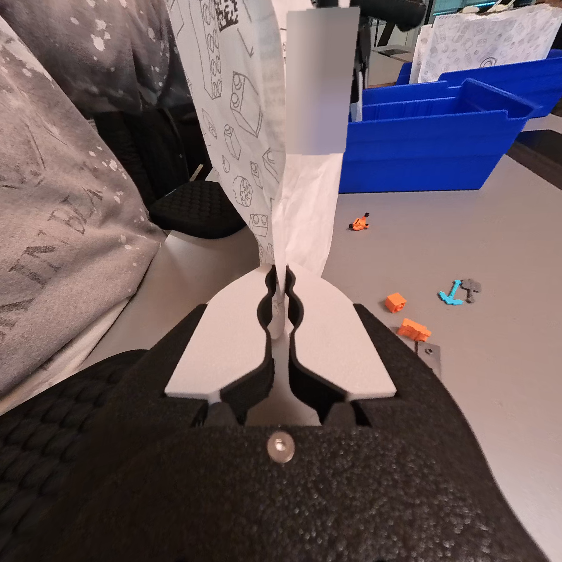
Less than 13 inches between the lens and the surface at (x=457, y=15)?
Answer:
No.
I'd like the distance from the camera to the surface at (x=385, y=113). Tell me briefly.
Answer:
About 17.6 inches from the camera.
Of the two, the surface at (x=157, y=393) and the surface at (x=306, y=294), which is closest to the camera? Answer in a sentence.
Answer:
The surface at (x=157, y=393) is nearer the lens.
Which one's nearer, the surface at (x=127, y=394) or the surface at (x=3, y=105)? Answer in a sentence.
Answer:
It looks like the surface at (x=127, y=394) is nearer.
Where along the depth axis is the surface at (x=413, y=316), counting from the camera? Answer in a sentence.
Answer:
I'd estimate 8.5 inches.
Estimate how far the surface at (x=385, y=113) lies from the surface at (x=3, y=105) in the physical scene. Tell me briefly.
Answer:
Roughly 20.6 inches.
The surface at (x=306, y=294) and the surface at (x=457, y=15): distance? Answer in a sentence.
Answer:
I'd say 29.4 inches.
